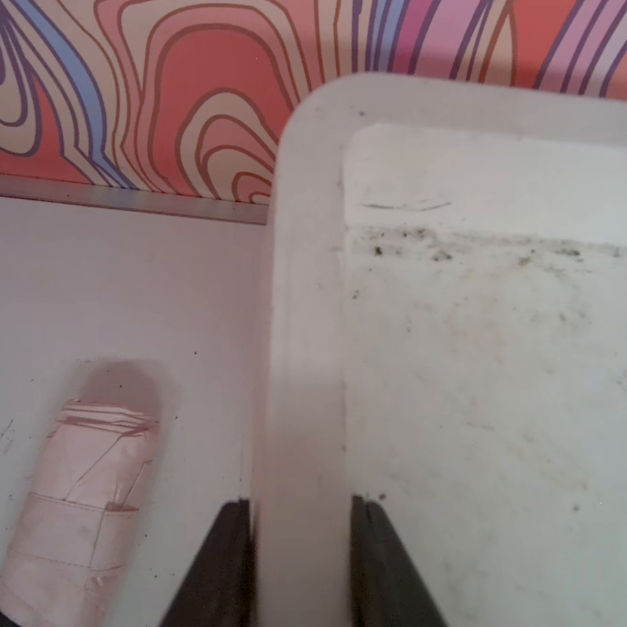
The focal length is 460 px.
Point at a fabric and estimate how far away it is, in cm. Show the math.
Pixel: (69, 551)
Opposite edges: (14, 535), (122, 573)
Span in pixels = √((122 - 14)² + (573 - 535)²) = 114 px
Physical span ≈ 6.4 cm
Depth = focal length × physical span / span in pixels = 460 × 6.4 / 114 = 25.8 cm
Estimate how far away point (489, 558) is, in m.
0.111
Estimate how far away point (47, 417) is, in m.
0.323
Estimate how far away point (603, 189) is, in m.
0.128
